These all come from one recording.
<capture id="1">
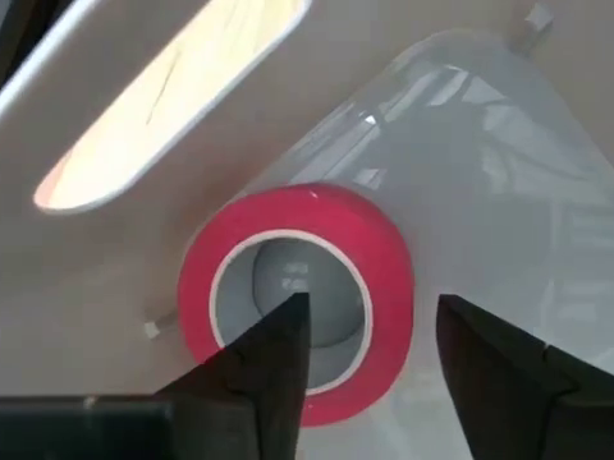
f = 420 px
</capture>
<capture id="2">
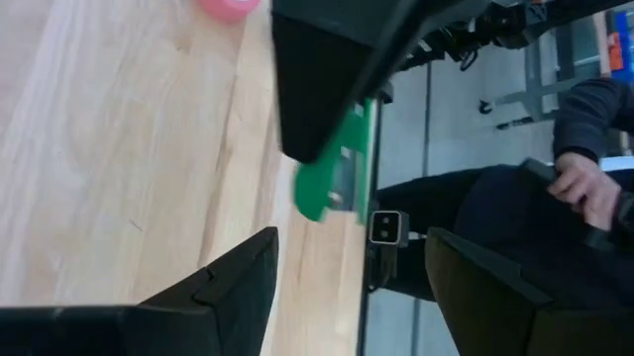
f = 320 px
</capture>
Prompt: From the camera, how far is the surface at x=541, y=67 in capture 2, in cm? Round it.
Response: 327 centimetres

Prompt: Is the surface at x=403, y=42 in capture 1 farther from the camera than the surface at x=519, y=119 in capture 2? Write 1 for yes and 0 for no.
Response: 0

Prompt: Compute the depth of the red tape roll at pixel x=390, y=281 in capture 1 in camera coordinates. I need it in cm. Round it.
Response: 10 centimetres

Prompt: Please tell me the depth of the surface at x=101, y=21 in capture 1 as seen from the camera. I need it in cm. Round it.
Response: 5 centimetres

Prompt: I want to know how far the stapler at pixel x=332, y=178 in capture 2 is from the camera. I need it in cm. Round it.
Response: 10 centimetres

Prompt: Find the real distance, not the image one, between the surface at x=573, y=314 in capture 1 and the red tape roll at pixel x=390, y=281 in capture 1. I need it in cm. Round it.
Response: 6 centimetres

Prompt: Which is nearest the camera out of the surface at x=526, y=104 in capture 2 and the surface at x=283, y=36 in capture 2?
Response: the surface at x=283, y=36 in capture 2

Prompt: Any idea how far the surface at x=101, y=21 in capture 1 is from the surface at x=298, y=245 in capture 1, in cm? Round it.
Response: 8 centimetres

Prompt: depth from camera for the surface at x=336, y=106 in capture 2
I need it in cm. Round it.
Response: 8 centimetres

